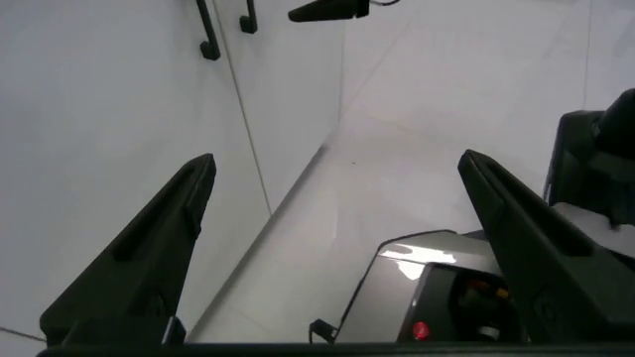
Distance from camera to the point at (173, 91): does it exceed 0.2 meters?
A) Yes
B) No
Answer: A
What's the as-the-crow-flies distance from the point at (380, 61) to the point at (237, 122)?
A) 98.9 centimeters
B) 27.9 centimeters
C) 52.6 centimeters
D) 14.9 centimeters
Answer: A
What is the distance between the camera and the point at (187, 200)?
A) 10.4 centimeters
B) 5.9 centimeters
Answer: A
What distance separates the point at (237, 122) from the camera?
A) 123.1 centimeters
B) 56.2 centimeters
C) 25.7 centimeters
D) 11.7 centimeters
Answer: B
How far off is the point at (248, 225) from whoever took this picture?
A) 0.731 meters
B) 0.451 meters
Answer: A
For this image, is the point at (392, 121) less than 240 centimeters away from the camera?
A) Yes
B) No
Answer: A
